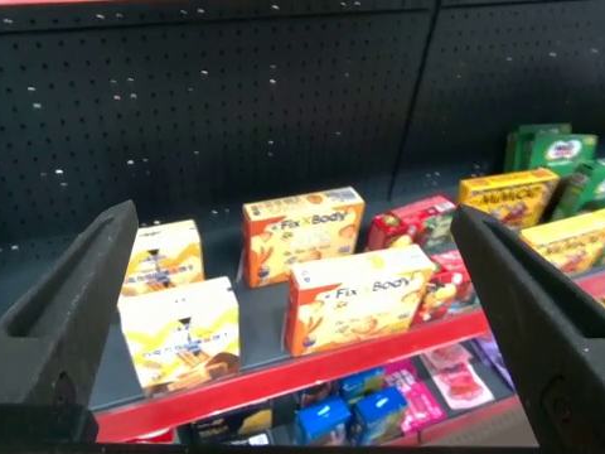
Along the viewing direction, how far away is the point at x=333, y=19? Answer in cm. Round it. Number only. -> 58
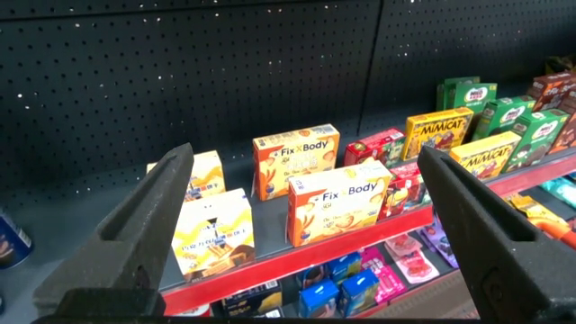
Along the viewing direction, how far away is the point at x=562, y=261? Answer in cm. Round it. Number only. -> 7
